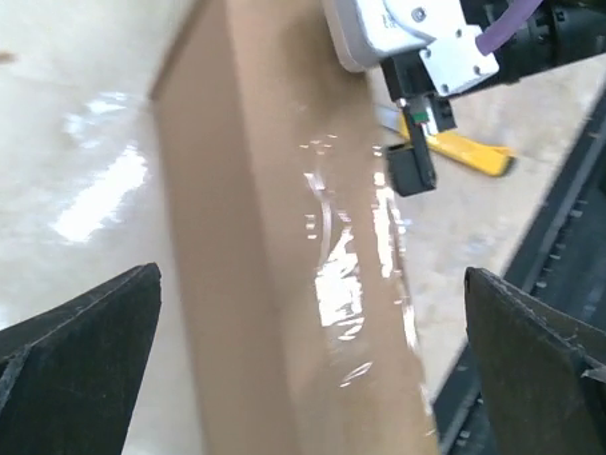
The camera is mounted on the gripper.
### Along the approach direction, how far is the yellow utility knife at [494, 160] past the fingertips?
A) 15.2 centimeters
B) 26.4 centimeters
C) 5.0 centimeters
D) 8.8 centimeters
B

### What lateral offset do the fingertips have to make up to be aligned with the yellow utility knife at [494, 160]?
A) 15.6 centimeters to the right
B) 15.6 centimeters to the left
A

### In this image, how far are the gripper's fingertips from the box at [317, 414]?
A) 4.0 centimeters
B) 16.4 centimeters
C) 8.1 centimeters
C

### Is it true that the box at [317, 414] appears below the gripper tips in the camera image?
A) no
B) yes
B

